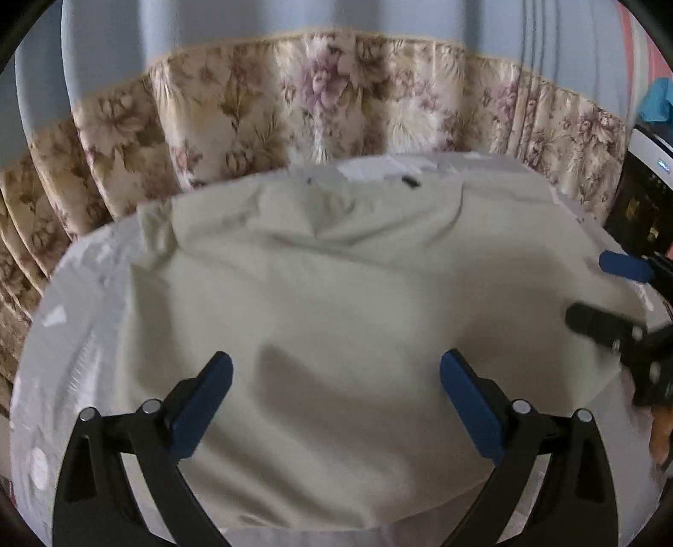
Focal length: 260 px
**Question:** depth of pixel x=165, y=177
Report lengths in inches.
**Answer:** The depth is 17.5 inches.

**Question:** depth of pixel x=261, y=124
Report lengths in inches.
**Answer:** The depth is 17.5 inches.

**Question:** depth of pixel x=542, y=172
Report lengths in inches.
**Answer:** The depth is 24.4 inches.

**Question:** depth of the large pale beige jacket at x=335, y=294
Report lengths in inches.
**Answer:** The depth is 7.4 inches.

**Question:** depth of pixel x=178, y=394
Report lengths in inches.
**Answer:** The depth is 3.0 inches.

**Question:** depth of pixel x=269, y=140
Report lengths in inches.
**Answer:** The depth is 18.9 inches.

